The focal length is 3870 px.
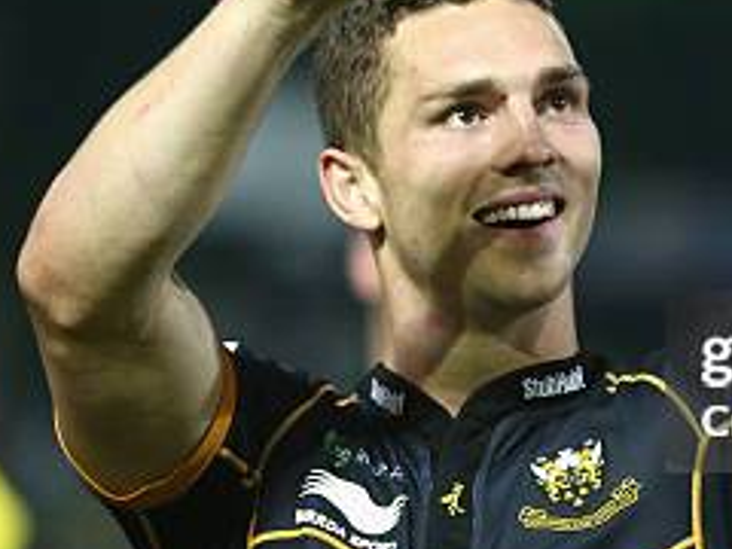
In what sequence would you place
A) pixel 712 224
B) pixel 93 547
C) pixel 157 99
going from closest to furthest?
1. pixel 157 99
2. pixel 93 547
3. pixel 712 224

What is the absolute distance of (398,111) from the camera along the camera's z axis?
4.68 metres

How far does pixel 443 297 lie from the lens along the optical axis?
475 cm

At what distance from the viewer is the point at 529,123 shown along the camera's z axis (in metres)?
4.57

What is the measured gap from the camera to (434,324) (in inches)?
188

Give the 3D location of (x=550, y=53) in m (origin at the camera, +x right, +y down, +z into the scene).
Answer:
(0.22, -0.26, 4.61)

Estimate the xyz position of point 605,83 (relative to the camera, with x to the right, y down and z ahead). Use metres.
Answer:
(3.67, -2.92, 59.28)

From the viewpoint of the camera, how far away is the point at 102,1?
59694 mm

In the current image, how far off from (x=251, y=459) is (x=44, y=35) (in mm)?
55795

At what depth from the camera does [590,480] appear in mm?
4656

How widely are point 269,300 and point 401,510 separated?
39.4 m

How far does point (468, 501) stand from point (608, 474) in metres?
0.18

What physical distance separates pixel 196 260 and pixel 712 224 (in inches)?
422

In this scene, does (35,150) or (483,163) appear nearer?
(483,163)

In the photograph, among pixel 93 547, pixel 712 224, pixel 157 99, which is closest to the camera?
pixel 157 99

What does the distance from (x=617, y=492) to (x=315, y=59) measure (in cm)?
72

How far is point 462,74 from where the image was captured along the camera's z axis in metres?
4.62

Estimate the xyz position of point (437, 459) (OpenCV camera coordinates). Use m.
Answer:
(0.09, 0.23, 4.76)

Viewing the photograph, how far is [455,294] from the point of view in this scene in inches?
186

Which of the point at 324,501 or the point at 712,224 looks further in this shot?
the point at 712,224

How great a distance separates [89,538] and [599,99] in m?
23.2

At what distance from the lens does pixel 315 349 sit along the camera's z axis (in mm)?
42058

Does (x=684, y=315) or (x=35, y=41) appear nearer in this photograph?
(x=684, y=315)
